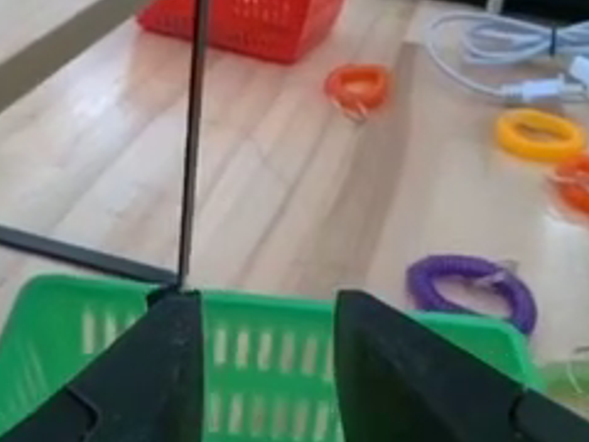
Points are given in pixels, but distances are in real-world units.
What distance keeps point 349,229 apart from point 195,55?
0.464 ft

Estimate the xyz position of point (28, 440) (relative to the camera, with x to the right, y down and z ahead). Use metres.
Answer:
(-0.022, 0.018, 0.064)

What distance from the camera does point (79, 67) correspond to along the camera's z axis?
52.6cm

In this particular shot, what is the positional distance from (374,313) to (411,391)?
0.020m

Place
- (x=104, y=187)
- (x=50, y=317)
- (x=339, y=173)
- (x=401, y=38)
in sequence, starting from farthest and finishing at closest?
(x=401, y=38) > (x=339, y=173) > (x=104, y=187) > (x=50, y=317)

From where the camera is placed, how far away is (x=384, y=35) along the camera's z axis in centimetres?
62.7

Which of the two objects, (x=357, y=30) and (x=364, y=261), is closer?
(x=364, y=261)

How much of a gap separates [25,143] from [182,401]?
385mm

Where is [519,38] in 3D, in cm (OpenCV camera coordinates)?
(16.2, -13.4, 60.0)

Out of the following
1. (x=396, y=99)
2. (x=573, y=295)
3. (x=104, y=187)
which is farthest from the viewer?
(x=396, y=99)

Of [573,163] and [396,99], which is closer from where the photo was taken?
[573,163]

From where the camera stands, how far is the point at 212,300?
24.6 cm

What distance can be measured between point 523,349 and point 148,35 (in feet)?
1.376

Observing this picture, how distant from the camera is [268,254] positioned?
0.373m

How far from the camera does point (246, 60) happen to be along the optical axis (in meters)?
0.559

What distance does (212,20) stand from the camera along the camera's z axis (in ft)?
1.829

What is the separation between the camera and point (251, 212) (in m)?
0.399

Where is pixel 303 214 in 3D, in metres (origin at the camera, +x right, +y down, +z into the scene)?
(0.003, -0.003, 0.402)

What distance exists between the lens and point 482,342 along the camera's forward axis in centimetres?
25.3

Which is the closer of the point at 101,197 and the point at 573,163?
the point at 101,197

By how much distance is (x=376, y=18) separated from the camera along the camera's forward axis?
2.162ft

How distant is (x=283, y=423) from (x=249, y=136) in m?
0.231

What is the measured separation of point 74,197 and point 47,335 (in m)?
0.158
